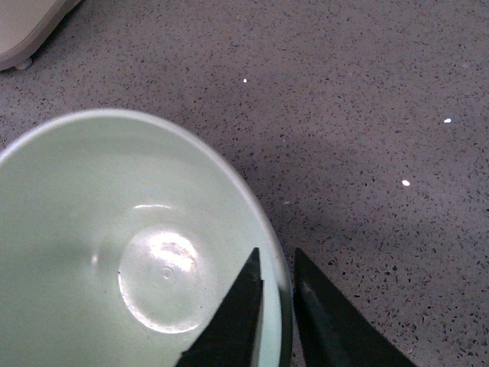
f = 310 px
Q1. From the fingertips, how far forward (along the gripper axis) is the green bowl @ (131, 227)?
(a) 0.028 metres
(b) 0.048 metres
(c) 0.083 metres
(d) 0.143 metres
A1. b

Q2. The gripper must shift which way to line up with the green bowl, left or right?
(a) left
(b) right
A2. a

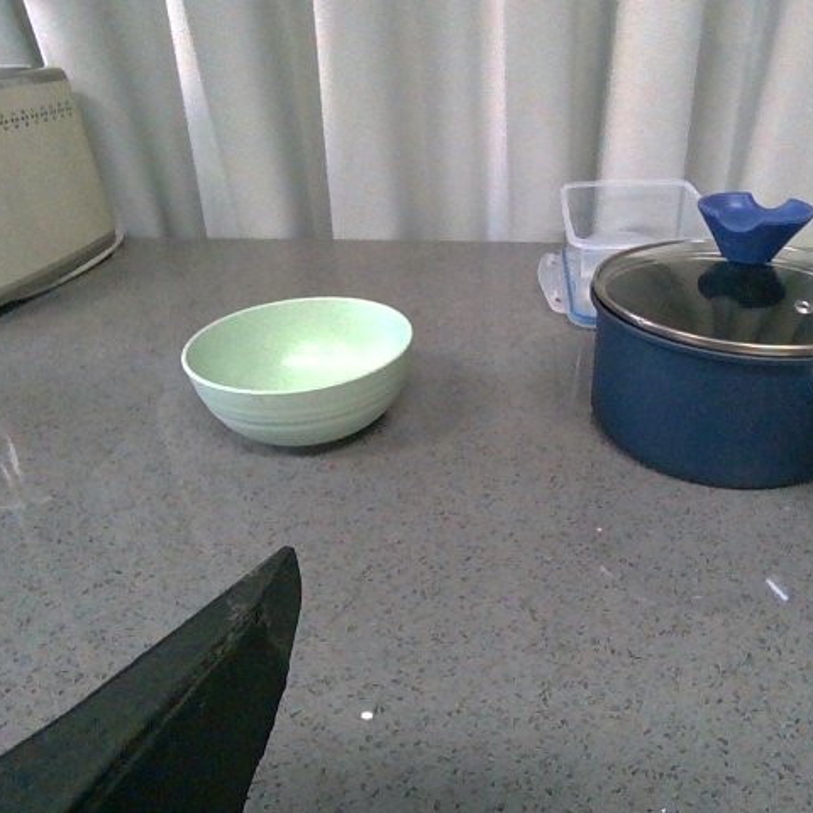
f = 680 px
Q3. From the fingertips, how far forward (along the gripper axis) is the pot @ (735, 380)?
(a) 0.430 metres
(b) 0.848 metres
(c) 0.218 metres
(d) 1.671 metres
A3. c

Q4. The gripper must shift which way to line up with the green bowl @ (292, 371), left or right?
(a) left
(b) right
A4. a

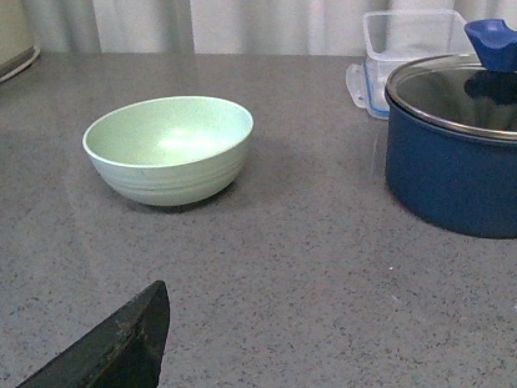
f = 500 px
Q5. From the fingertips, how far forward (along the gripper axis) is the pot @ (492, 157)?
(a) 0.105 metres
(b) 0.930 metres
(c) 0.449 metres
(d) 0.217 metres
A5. d

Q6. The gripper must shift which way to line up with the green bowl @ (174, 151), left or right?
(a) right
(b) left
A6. b

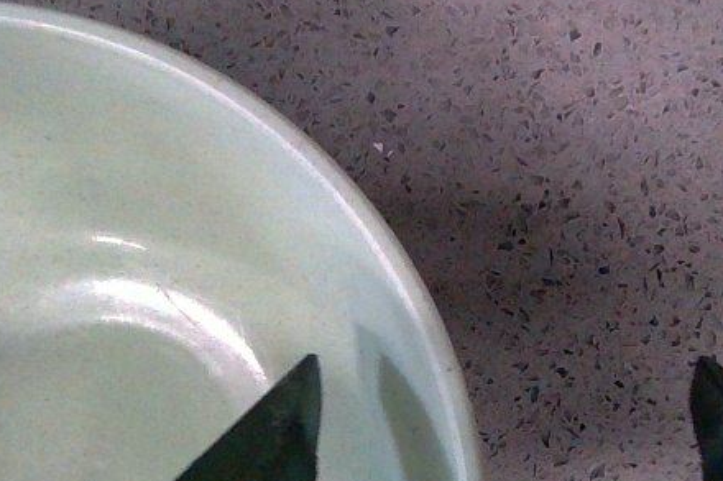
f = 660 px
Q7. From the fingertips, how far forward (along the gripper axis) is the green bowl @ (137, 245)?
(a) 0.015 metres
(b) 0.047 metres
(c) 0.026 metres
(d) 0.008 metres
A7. c

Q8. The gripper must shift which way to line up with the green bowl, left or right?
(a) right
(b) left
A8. b

